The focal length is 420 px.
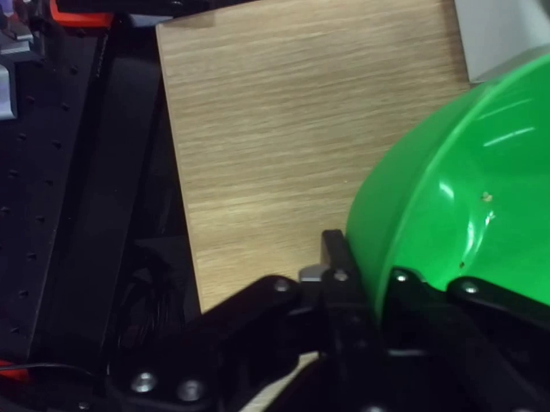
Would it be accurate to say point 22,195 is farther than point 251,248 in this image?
Yes

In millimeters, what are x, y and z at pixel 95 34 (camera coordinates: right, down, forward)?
(-117, -113, 275)

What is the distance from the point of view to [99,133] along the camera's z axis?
0.282 metres

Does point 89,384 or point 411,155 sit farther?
point 89,384

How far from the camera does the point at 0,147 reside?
0.275 metres

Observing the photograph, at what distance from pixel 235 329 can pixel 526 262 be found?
16.8 cm

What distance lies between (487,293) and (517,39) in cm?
15.2

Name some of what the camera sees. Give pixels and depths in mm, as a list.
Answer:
- bowl [549, 201]: 199 mm

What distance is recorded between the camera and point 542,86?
0.160m

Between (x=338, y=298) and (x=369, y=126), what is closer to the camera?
(x=338, y=298)

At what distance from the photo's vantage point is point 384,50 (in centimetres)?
24.7

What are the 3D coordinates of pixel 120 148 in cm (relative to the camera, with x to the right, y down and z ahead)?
(-10.3, -3.9, 28.1)

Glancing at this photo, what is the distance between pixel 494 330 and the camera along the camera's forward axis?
0.369ft

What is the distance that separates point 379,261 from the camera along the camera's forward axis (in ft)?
0.397

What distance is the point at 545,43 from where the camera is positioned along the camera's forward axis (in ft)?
0.632

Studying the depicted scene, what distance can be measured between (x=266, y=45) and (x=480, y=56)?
12.1 centimetres

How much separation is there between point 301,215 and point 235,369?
15.4 centimetres

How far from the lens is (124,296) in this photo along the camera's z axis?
290 millimetres
